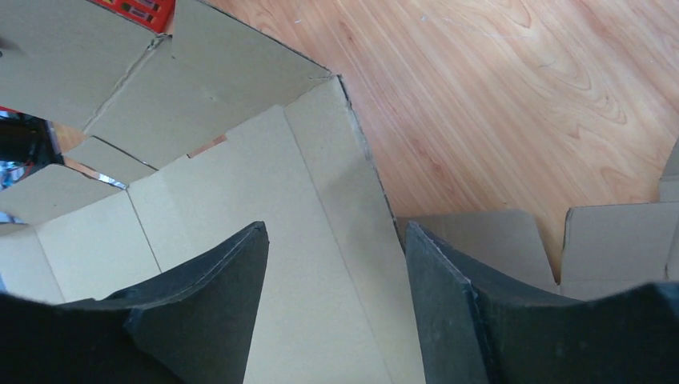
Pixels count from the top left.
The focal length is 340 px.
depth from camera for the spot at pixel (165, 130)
about 23.3 centimeters
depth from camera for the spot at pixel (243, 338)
about 11.3 centimeters
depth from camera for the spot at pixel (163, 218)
about 30.3 centimeters
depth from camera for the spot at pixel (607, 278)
about 22.5 centimeters
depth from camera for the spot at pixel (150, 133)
about 23.7 centimeters
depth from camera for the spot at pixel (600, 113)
about 23.1 centimeters
